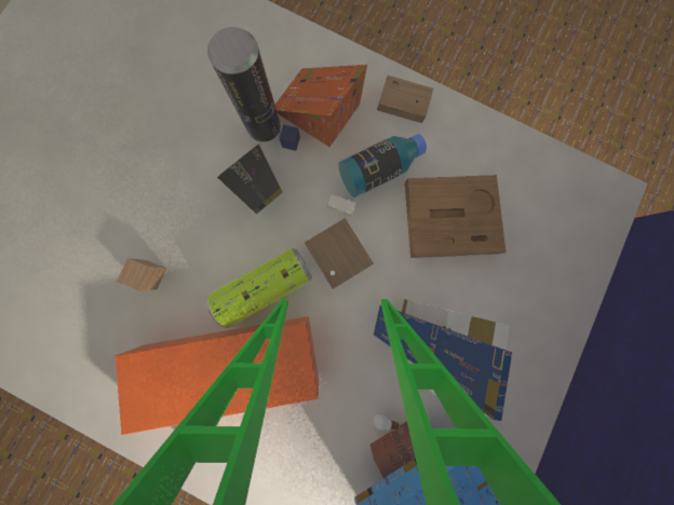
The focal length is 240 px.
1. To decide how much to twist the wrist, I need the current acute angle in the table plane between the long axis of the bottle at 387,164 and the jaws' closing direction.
~27°
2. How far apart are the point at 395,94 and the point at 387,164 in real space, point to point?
~13.9 cm
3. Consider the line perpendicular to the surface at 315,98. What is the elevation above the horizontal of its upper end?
~57°
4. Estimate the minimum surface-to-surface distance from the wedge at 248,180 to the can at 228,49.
~2.2 cm
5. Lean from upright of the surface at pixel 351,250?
~90°
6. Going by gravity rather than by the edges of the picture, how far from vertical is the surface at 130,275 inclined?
~90°
